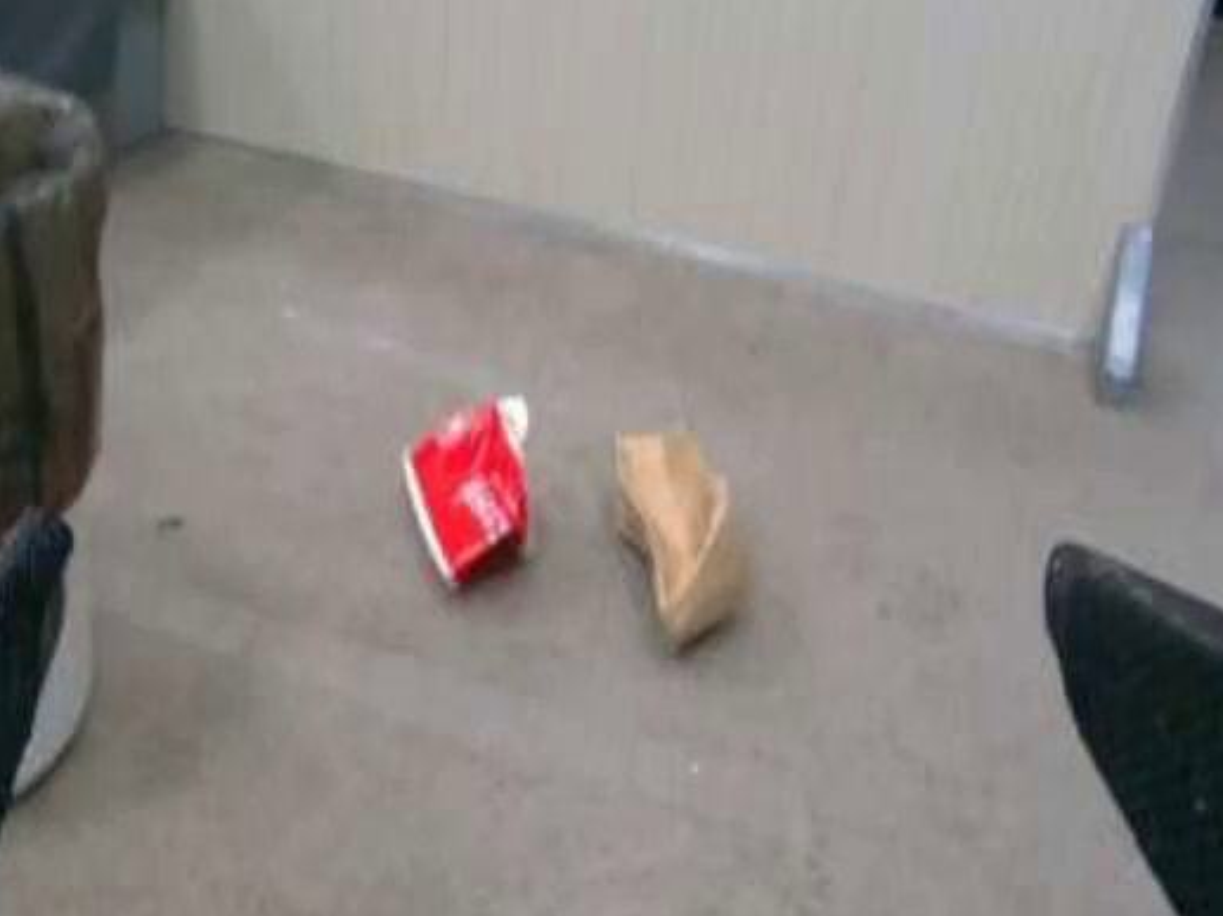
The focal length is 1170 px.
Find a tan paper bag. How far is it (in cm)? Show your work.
Pixel: (680, 521)
Opposite edges: (640, 548), (728, 509)
Size in pixels = √((728 − 640)² + (548 − 509)²) = 96 px
True size ≈ 6.8 cm
Distance = focal length × true size / size in pixels = 1170 × 6.8 / 96 = 82.9 cm
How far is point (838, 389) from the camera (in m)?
1.18
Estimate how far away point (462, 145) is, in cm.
149.5
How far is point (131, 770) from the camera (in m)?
0.68
